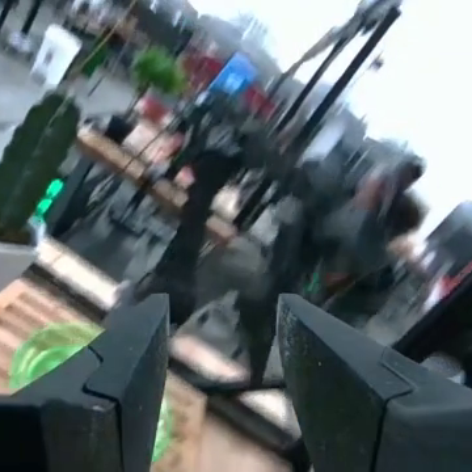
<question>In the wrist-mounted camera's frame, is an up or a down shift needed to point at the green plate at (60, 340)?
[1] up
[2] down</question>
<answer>2</answer>
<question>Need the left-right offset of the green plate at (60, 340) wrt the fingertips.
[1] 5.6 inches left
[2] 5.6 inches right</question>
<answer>1</answer>
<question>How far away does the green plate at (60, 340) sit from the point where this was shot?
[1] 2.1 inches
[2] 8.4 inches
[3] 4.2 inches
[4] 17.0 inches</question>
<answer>4</answer>
